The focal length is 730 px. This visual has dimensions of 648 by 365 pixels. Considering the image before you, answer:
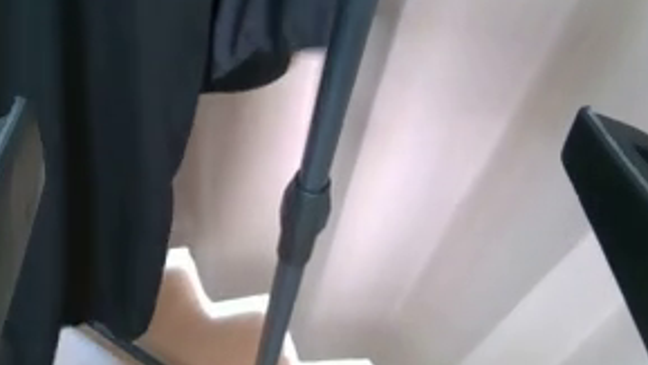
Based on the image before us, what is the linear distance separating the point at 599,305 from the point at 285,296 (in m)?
0.38

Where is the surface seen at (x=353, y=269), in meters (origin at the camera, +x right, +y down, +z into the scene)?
(0.037, 0.119, 1.009)

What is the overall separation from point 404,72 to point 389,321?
48.1 cm

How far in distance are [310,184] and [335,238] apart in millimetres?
434

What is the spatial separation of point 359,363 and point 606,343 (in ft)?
1.53

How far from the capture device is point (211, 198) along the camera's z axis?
1.12 metres

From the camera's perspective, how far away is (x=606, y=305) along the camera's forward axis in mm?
830

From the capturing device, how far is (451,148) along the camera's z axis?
0.79 m

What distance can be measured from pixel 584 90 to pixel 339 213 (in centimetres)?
35.4

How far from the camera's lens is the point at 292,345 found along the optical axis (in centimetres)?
123.7

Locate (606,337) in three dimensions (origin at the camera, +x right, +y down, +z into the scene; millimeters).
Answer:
(322, 177, 871)

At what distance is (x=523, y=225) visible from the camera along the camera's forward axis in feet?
2.65

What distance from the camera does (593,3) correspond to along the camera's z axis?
2.037ft

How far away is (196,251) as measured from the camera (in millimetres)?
1249

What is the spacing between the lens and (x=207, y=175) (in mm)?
1076

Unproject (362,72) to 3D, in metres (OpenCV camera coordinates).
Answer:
(0.038, -0.114, 0.754)

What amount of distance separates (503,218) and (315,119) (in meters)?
0.40

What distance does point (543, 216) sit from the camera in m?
0.79
